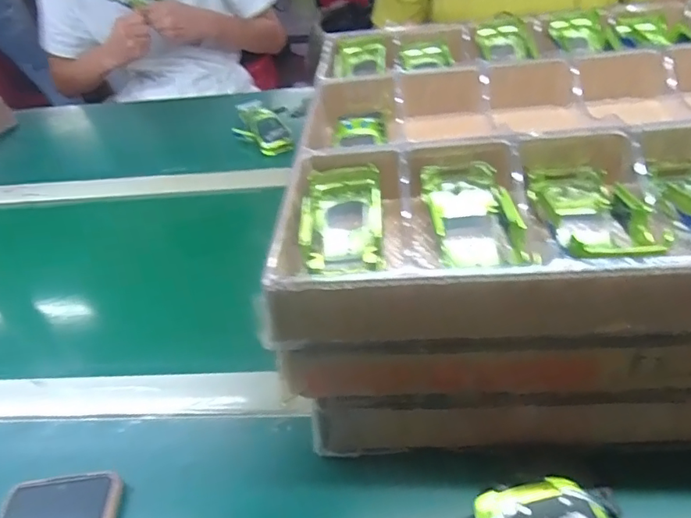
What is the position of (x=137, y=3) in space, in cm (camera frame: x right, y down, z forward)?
(-41.9, -51.7, 103.2)

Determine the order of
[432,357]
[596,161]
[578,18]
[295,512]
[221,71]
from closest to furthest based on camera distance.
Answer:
1. [432,357]
2. [295,512]
3. [596,161]
4. [578,18]
5. [221,71]

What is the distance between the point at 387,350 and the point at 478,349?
0.178 ft

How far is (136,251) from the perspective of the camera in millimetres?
1019

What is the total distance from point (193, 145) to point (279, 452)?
87.8cm

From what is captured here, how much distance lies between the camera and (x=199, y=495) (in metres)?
0.357

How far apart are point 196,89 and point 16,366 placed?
27.05 inches

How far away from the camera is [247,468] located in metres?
0.370

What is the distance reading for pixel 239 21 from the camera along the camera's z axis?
3.699 ft

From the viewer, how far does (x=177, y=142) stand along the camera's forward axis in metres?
1.137

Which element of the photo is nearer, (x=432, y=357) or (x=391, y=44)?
(x=432, y=357)

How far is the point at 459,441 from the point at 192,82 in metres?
1.059

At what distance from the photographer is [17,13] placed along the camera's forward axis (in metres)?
1.939

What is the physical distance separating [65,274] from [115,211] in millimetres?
151

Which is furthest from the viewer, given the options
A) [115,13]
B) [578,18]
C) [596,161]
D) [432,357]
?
[115,13]

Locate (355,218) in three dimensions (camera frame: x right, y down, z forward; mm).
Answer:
(8, -31, 388)

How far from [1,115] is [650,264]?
3.209 feet

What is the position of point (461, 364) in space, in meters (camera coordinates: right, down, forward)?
(0.070, 0.064, 0.311)

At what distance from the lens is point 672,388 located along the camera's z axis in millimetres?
317

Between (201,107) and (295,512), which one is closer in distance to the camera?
(295,512)

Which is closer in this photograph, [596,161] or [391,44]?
[596,161]

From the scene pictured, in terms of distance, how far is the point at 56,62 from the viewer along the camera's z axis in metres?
1.132

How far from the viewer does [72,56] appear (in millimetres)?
1146
